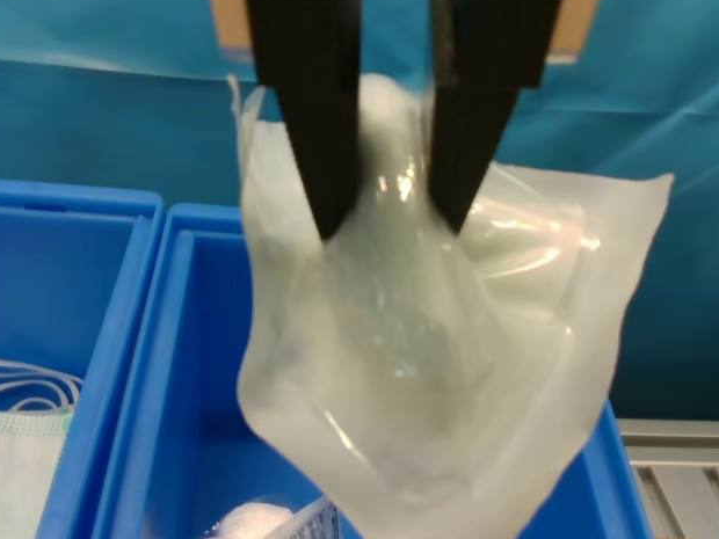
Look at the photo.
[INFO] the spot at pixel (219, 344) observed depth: 31 centimetres
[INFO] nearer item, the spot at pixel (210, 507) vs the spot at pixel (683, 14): the spot at pixel (210, 507)
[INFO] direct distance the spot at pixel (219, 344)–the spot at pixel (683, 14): 30 centimetres
